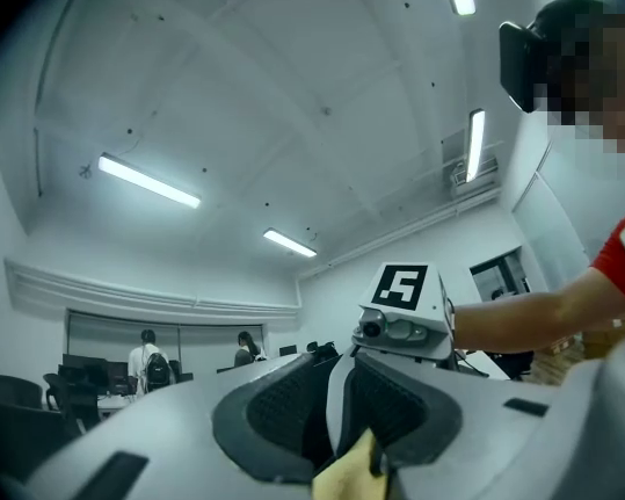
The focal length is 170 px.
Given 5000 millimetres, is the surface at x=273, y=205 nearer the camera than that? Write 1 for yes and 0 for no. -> 1
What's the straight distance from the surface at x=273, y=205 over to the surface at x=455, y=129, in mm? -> About 3257 millimetres apart.
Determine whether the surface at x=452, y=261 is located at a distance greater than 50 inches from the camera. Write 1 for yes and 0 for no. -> 1
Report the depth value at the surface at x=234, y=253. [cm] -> It's about 371.2 centimetres away.
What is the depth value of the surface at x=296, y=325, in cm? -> Roughly 425.0 centimetres.
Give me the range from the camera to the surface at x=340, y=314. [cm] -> 367.6 centimetres from the camera.
